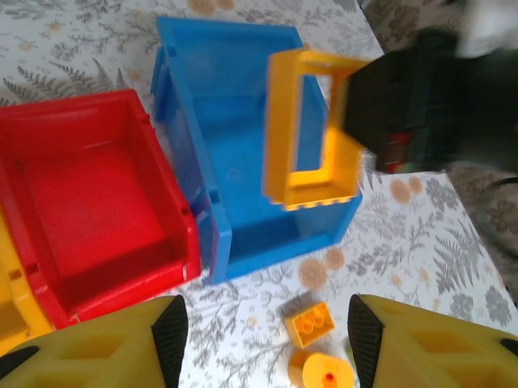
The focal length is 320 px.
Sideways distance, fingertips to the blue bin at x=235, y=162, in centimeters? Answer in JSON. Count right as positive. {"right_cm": -3.6}
